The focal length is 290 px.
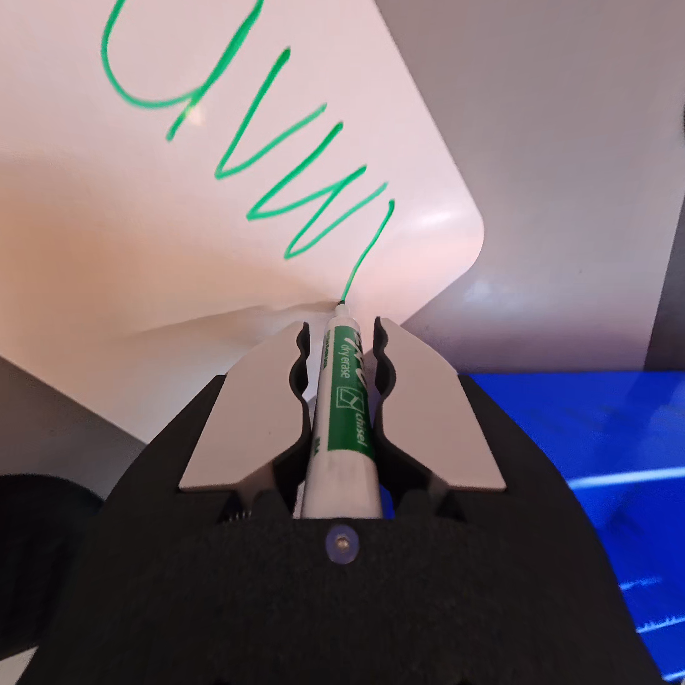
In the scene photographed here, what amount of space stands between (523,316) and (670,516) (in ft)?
0.91

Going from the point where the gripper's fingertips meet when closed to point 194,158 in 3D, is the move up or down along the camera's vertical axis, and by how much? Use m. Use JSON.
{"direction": "up", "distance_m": 0.072}

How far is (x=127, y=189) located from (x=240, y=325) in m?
0.07

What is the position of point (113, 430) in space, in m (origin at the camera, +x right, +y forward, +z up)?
(-0.131, 0.165, -0.050)

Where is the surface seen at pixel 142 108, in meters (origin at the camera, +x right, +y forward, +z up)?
(-0.081, 0.116, 0.094)

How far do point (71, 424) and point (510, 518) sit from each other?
211 mm

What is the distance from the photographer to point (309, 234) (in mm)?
146

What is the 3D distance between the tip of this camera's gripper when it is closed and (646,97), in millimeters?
202

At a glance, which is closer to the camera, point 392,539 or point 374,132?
point 392,539

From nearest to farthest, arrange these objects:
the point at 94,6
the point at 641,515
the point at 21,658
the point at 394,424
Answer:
the point at 394,424 < the point at 94,6 < the point at 21,658 < the point at 641,515

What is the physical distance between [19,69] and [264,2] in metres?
0.09

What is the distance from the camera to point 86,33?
0.345 ft

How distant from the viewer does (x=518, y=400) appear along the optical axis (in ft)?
0.54

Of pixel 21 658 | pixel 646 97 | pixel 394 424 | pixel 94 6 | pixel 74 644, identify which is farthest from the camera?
pixel 21 658

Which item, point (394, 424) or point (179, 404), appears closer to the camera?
point (394, 424)

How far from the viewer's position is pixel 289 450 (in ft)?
0.23

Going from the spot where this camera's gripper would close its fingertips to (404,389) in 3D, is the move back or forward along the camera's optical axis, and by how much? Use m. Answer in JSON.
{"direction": "back", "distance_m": 0.056}

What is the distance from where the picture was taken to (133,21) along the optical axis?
0.11 metres

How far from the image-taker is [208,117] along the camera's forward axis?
12.1 centimetres

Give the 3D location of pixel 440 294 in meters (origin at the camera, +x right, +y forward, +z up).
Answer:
(0.059, 0.172, 0.029)

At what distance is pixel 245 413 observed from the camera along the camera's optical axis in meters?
0.08

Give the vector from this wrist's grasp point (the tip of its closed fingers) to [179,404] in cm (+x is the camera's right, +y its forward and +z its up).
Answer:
(-9.4, 2.3, -4.4)

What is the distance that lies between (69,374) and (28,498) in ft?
0.26

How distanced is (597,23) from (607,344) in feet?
0.61

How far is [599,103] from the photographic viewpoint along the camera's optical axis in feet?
0.49

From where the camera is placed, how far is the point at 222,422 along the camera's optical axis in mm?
77

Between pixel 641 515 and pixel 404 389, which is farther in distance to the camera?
pixel 641 515
